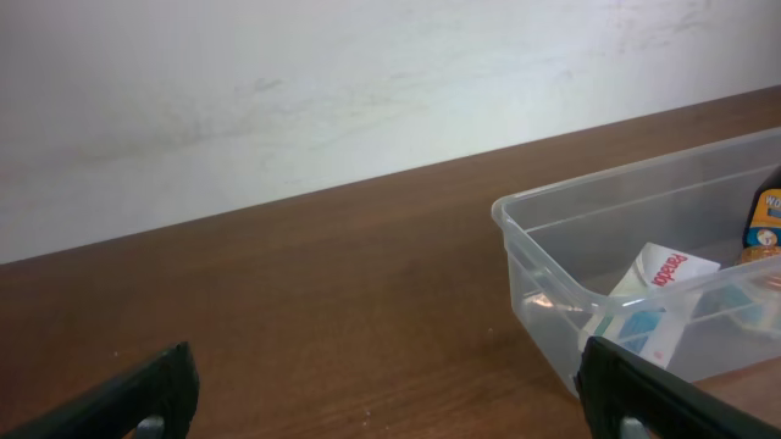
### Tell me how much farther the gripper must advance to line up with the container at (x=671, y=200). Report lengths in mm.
238 mm or so.

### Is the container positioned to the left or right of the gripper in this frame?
Looks like right.

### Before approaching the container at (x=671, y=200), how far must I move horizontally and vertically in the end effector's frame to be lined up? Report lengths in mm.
You'd move 239 mm to the right and 60 mm down.

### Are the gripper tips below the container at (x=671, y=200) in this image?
Yes.

